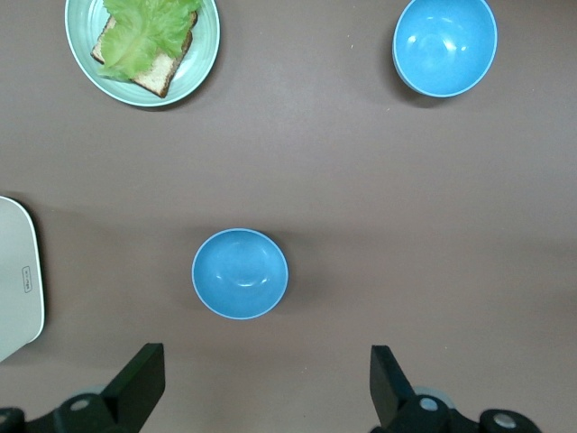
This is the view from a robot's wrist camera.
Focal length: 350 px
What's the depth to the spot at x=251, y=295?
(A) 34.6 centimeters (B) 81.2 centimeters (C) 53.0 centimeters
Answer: C
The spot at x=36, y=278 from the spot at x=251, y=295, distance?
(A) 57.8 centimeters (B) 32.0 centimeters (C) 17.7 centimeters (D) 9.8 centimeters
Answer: B
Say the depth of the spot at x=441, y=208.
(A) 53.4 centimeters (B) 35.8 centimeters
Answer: A
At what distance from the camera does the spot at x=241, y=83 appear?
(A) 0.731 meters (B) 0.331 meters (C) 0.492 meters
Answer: C
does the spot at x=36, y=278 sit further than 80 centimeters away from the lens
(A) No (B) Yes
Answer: A
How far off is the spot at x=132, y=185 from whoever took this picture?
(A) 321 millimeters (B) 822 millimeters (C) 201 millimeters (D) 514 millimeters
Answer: D
